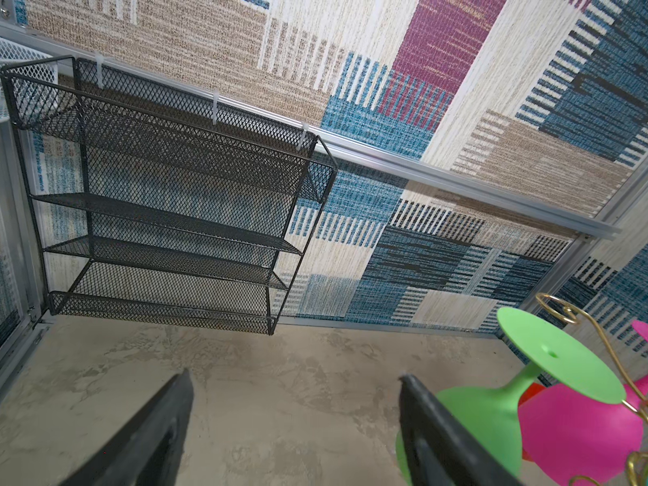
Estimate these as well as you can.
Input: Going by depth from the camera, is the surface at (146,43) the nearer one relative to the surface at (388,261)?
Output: Yes.
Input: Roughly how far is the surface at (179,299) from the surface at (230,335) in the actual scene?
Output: ~120 millimetres.
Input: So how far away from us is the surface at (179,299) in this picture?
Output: ~478 millimetres.
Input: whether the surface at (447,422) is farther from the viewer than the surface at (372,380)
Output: No.
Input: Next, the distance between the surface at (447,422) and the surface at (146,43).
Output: ~469 millimetres.
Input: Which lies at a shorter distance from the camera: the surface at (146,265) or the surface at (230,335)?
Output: The surface at (146,265).
